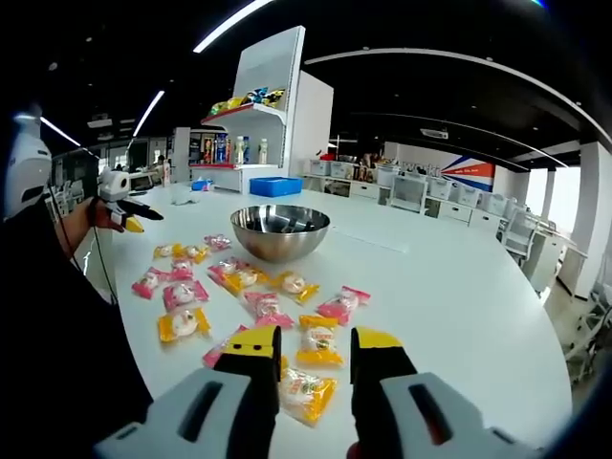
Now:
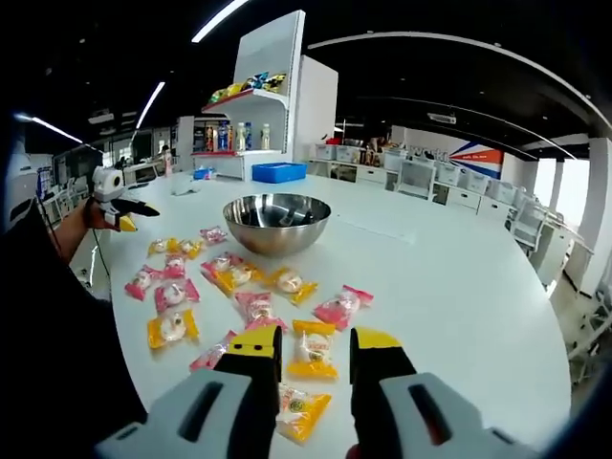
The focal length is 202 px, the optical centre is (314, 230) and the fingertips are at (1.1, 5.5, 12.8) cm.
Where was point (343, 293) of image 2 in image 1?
[343, 292]
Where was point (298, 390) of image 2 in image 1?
[309, 374]
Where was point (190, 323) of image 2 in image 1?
[201, 319]
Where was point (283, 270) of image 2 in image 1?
[286, 273]
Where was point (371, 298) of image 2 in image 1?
[368, 297]
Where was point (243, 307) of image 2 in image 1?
[252, 304]
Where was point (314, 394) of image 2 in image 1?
[323, 377]
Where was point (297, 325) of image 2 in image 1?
[304, 319]
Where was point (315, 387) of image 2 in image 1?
[323, 373]
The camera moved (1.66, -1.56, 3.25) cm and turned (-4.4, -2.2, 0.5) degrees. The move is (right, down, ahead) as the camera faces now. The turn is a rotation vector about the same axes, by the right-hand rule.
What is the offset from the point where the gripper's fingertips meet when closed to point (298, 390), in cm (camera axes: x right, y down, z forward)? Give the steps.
In image 1: (309, 374)
Lens distortion: too large to triangulate
Depth by eye ≈ 14.2 cm
Right of the camera ≈ -1.5 cm
Down from the camera ≈ 14.7 cm
From the fingertips = (right, down, depth) - fingertips = (-1.5, 14.7, 14.2) - (1.1, 5.5, 12.8) = (-2.6, 9.2, 1.4) cm
Is that point where the fingertips would close? no
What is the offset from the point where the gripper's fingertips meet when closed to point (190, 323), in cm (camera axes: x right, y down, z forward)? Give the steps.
In image 1: (201, 319)
Lens distortion: too large to triangulate
Depth by eye ≈ 19.6 cm
Right of the camera ≈ -15.3 cm
Down from the camera ≈ 11.5 cm
From the fingertips = (right, down, depth) - fingertips = (-15.3, 11.5, 19.6) - (1.1, 5.5, 12.8) = (-16.4, 6.0, 6.8) cm
Is that point where the fingertips would close? no
